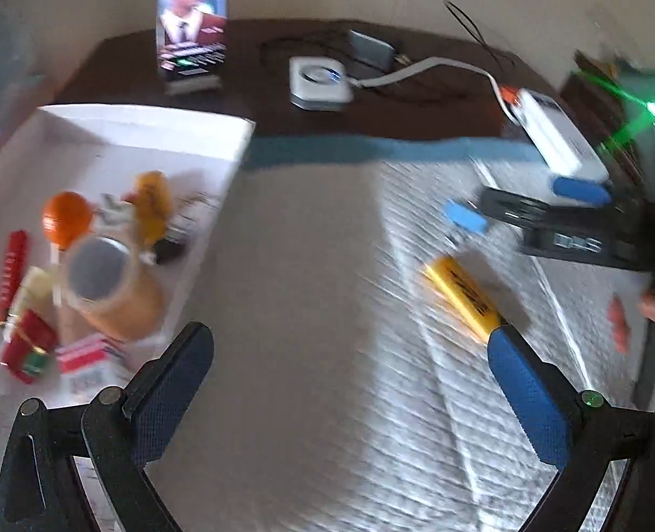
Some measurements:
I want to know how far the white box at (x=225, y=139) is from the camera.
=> 0.238 meters
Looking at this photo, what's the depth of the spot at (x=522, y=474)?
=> 0.153 meters
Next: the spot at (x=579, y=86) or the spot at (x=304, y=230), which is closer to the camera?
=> The spot at (x=304, y=230)
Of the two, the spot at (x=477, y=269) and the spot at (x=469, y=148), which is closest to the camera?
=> The spot at (x=477, y=269)
